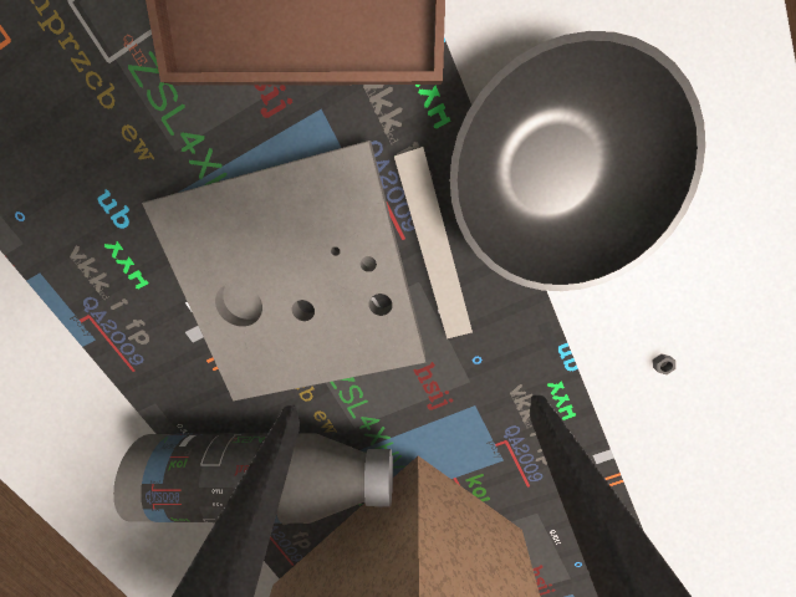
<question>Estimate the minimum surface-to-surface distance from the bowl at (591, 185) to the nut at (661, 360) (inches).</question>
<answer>3.0in</answer>
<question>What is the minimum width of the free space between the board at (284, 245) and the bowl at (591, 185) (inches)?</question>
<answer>1.3in</answer>
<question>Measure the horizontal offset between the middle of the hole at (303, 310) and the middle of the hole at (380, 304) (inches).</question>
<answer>1.6in</answer>
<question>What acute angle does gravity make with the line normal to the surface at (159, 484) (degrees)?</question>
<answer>34 deg</answer>
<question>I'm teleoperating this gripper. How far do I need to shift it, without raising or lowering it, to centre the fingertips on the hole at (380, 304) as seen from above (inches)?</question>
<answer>0.9in</answer>
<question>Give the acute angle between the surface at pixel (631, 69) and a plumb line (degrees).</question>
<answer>29 deg</answer>
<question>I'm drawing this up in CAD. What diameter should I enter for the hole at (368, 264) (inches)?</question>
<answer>0.3in</answer>
